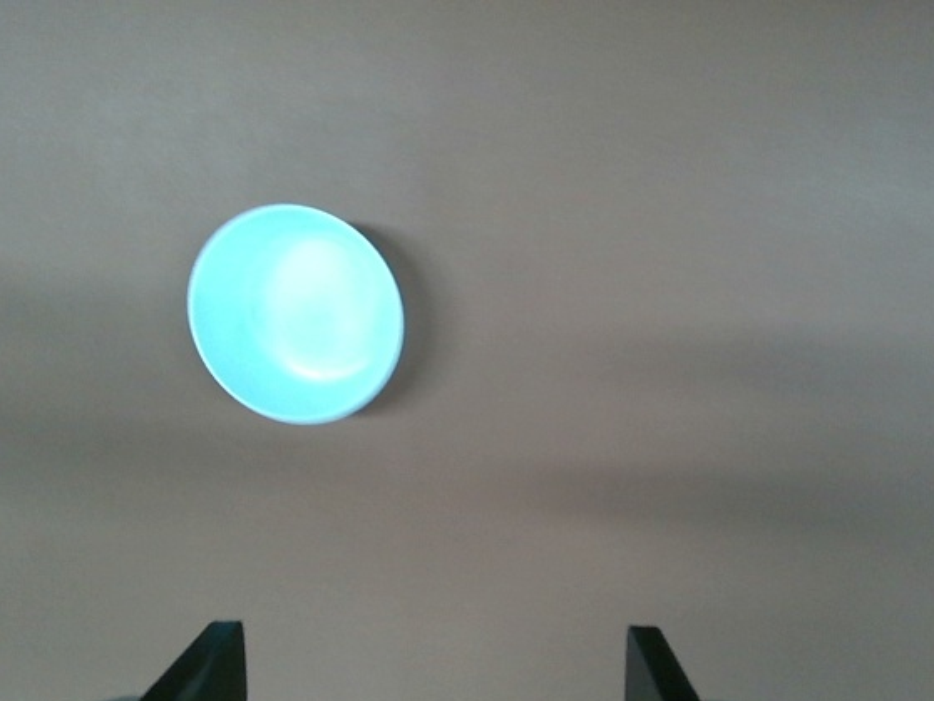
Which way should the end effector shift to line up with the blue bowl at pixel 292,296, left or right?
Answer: left
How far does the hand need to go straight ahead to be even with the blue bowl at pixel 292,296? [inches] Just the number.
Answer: 9.3
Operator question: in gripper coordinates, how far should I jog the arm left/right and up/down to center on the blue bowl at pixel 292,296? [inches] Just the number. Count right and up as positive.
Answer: -4.0, 3.8
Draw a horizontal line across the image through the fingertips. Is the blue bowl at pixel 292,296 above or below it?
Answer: above
